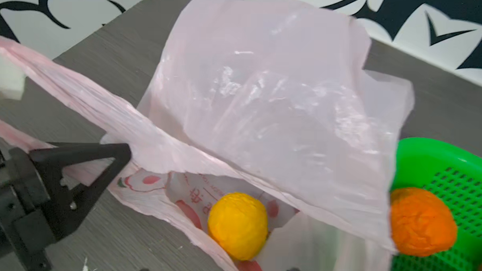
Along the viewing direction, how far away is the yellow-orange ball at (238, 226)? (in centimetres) Roughly 27.3 centimetres
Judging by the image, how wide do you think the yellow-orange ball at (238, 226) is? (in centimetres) Roughly 6.4 centimetres
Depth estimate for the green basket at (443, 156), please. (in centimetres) Roughly 29.6 centimetres
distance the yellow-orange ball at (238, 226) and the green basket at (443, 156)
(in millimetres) Roughly 239 millimetres
